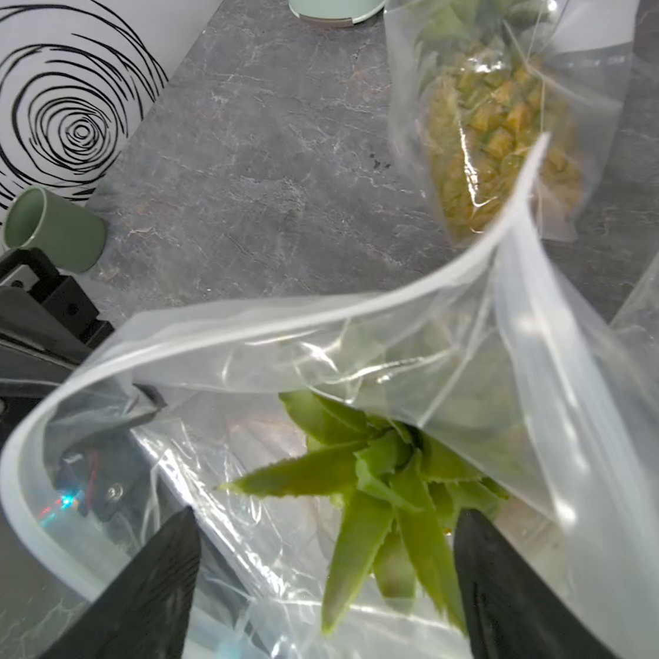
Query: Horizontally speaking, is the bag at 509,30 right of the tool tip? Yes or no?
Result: yes
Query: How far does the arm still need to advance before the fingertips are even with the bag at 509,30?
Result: about 21.4 centimeters
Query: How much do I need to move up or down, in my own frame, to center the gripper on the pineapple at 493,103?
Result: 8.3 centimeters up
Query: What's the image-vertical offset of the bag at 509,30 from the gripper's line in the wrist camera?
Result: 11.9 centimeters up
